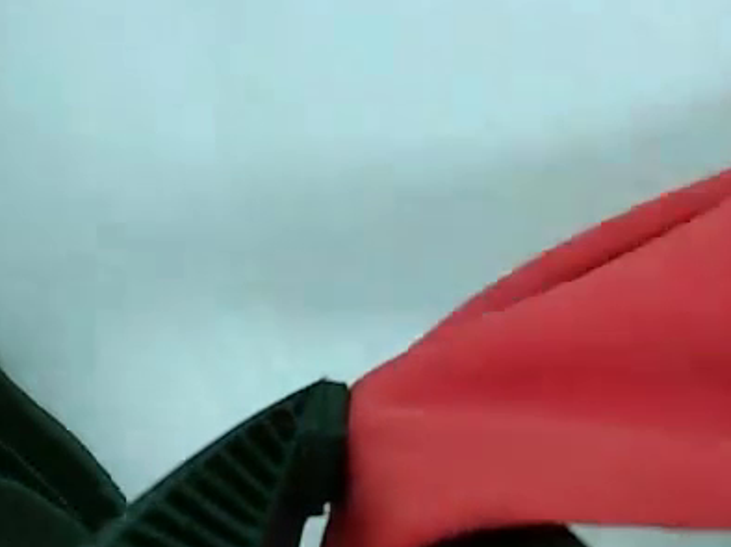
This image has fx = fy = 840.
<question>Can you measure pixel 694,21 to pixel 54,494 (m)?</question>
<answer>0.22</answer>
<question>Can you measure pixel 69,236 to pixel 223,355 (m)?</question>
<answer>0.06</answer>
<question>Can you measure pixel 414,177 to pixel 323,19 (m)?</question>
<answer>0.05</answer>
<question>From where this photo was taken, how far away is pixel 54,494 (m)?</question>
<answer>0.24</answer>
